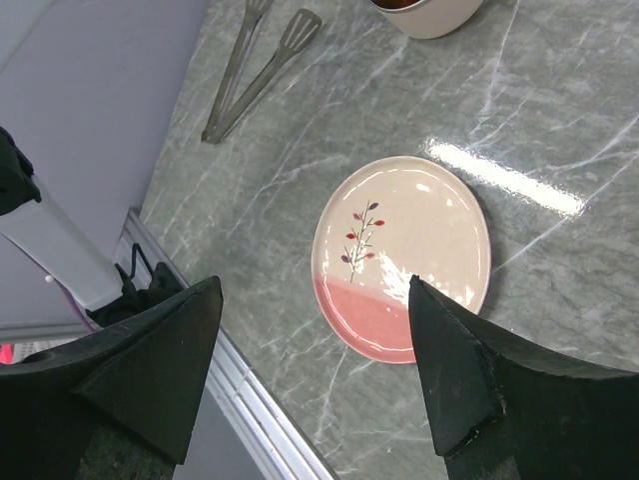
What's the camera depth reading for the pink-and-cream plate at [401, 254]?
1. 26 centimetres
2. 40 centimetres
-> 2.
For this image, determine the depth of pixel [47, 449].
1. 4 centimetres
2. 2 centimetres
3. 6 centimetres
4. 1 centimetre
-> 3.
Which object, pixel [572, 63] or pixel [260, 157], has more distance to the camera?
1. pixel [260, 157]
2. pixel [572, 63]
-> 1.
distance camera pixel [131, 426]
1. 8 centimetres
2. 16 centimetres
3. 4 centimetres
4. 32 centimetres
-> 1.
camera to pixel [114, 443] distance pls
1. 8 centimetres
2. 5 centimetres
-> 1.
